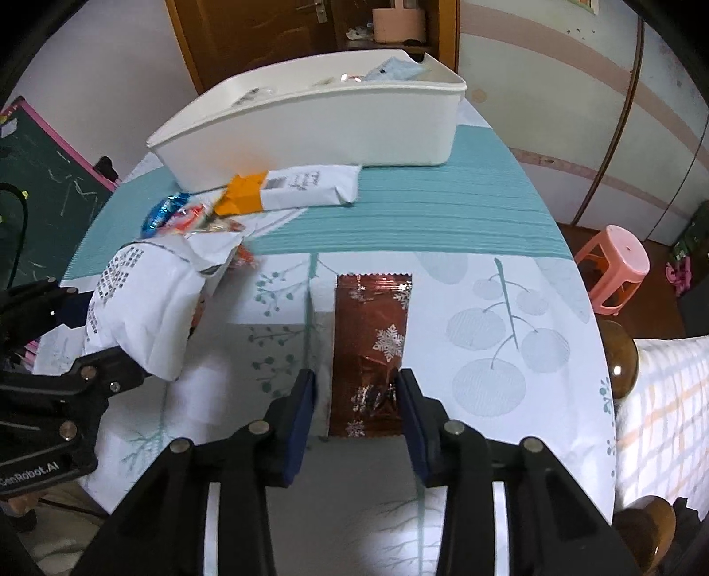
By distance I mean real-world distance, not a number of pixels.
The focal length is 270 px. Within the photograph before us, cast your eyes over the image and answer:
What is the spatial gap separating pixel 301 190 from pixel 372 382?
160mm

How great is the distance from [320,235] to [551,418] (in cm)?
19.8

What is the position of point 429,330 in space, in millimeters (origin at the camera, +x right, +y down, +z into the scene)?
(43, 15, 151)

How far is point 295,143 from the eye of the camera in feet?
0.67

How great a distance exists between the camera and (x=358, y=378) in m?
0.12

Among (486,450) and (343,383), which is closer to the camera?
(486,450)

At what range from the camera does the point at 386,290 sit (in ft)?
0.41

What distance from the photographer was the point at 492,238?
0.592 feet

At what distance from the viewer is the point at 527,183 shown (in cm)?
21.3

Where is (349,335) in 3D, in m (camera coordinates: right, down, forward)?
(-0.002, 0.013, 0.118)

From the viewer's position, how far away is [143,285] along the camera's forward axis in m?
0.08

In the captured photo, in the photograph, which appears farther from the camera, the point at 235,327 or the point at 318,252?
the point at 318,252

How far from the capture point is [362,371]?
11.6 centimetres

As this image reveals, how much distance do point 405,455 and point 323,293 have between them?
107 millimetres

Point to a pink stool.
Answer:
(621, 262)

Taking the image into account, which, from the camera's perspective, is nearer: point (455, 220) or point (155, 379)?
point (155, 379)

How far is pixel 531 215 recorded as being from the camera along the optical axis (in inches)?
7.50

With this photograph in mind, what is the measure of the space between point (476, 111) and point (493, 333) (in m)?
0.37

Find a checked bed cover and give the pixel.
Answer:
[665,421]
